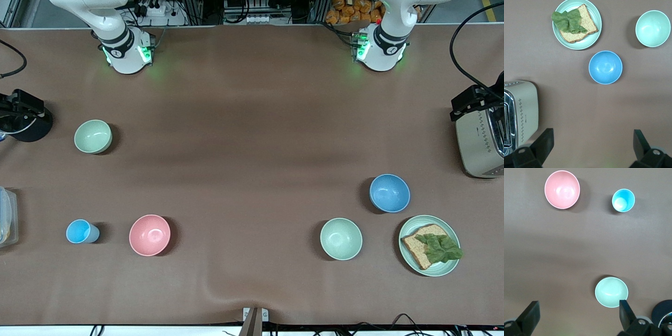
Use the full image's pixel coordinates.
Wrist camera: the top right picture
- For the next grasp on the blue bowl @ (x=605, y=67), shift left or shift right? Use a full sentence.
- Compared with the jaws, the blue bowl @ (x=605, y=67) is off to the right.
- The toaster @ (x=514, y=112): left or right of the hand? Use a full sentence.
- Compared with the jaws, the toaster @ (x=514, y=112) is off to the left.
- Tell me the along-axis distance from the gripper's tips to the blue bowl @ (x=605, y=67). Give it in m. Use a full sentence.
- Moving straight along its axis, the tool tip reaches the level of the blue bowl @ (x=605, y=67) after 0.436 meters.
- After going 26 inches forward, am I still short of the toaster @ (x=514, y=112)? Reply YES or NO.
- NO
